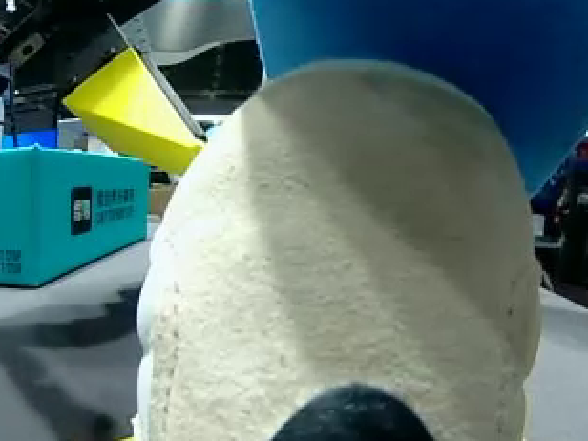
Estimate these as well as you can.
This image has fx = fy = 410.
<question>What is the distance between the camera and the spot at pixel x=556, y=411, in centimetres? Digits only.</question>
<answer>16.5</answer>
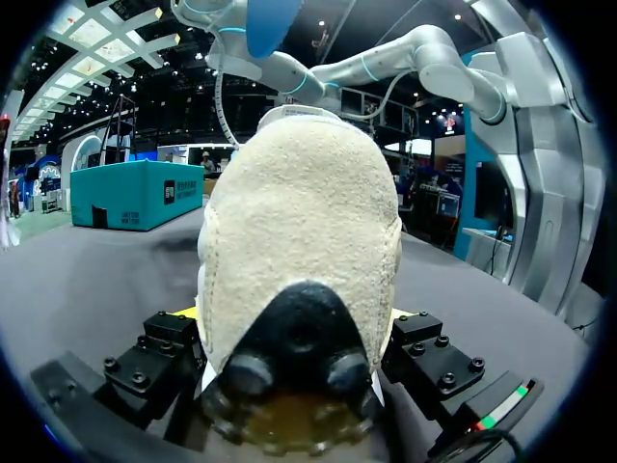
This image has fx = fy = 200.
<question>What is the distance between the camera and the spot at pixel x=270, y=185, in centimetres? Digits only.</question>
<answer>6.3</answer>
